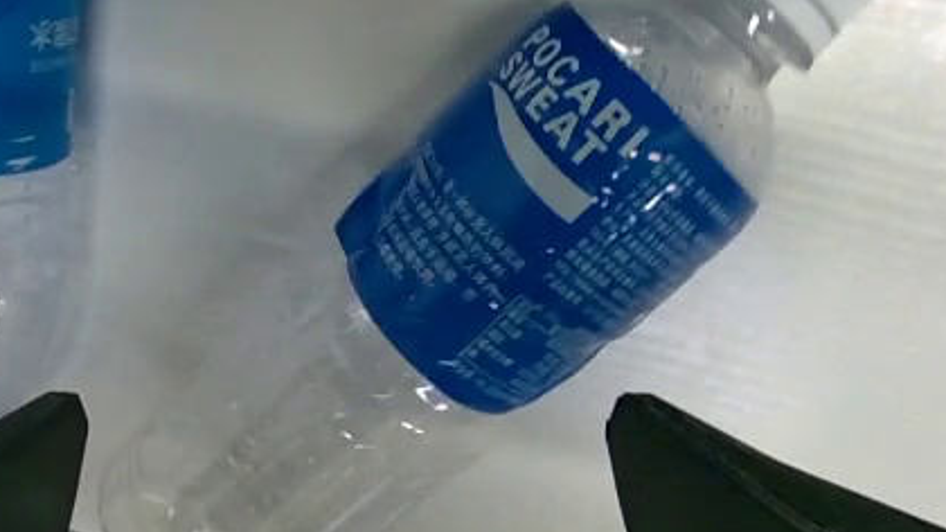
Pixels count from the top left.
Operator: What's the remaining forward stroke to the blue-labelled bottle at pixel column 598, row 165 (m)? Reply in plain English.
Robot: About 0.039 m, forward only.
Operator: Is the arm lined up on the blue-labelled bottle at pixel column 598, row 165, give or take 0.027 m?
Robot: No.
